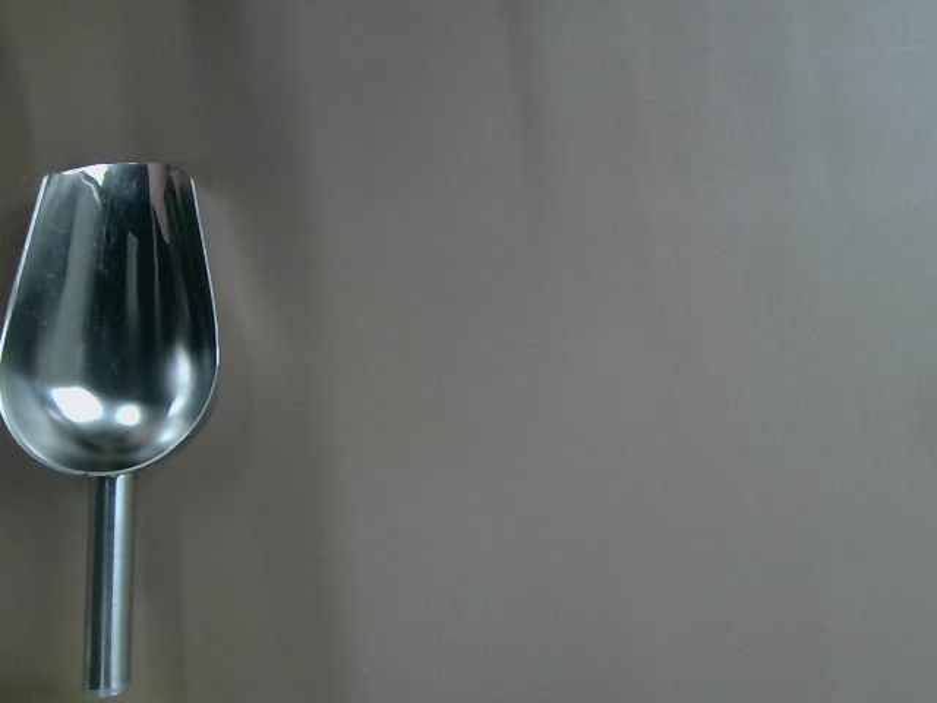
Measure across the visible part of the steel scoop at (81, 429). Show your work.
Actual size ~ 8.0 cm
Endpoints: (8, 429), (195, 429)
Size in pixels = 195 - 8 = 187 px
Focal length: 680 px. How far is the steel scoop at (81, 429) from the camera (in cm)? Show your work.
Depth = focal length * actual size / size in pixels = 680 * 8.0 / 187 = 29.1 cm
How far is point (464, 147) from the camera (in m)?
0.340
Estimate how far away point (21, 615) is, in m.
0.346
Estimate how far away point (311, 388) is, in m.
0.345
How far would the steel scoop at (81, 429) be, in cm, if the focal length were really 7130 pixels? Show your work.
Depth = focal length * actual size / size in pixels = 7130 * 8.0 / 187 = 305.0 cm
